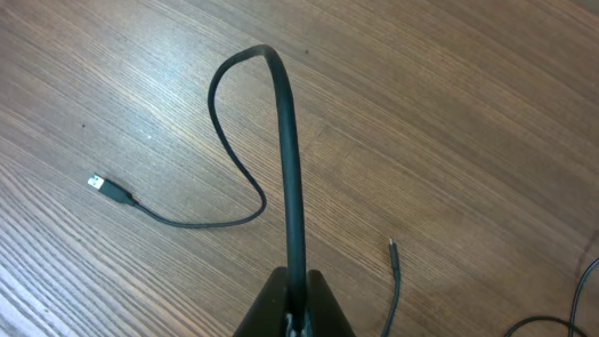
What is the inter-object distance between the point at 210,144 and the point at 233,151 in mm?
25

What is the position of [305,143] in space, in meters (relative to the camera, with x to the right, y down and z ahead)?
(0.006, -0.026, 0.387)

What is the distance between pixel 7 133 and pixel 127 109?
0.412 ft

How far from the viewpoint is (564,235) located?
0.379 metres

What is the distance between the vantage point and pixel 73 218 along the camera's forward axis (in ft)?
1.217

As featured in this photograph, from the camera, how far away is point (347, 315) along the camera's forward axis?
0.363 meters

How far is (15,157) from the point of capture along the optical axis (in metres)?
0.379

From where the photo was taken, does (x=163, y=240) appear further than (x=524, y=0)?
No

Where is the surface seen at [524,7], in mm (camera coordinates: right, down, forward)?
(258, -185, 414)

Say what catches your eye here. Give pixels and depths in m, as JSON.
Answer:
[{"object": "flat USB-type plug", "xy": [107, 186], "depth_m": 0.370}]

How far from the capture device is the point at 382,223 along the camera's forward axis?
1.236 feet

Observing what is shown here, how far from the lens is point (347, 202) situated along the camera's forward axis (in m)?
0.379

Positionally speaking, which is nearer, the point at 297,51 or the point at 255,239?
the point at 255,239

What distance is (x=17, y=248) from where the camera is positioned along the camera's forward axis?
1.200 feet

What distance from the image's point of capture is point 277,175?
1.252 feet

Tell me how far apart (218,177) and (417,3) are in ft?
0.963

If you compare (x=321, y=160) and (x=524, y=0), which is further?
(x=524, y=0)

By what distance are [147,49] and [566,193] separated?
47.2cm
